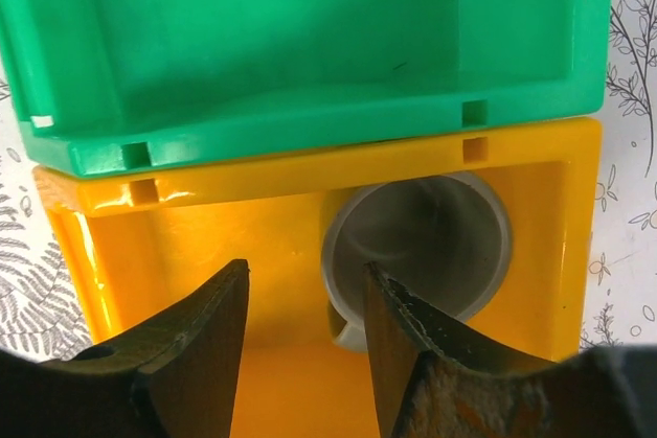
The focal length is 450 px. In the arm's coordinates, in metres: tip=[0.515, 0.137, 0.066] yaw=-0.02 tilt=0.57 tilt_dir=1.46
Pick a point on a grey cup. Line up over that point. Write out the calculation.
Grey cup: pixel (424, 230)
Spot straight below the gripper: (298, 215)
Error right in the picture ≈ 0.056 m
Error up in the picture ≈ -0.006 m
Picture right, in the arm's axes = (cos(yaw), sin(yaw)) = (cos(-0.02), sin(-0.02)) = (1.000, -0.020)
Picture up, in the arm's axes = (-sin(yaw), cos(yaw)) = (0.020, 1.000)
Move = error right · picture right + error up · picture up = 0.056 · (1.000, -0.020) + (-0.006) · (0.020, 1.000) = (0.056, -0.007) m
New position = tip + move = (0.515, 0.137) + (0.056, -0.007) = (0.571, 0.130) m
Distance to move = √(0.056² + (-0.007)²) = 0.056 m
Lined up to begin with (within 0.02 m)? 0.056 ≥ 0.02, so no
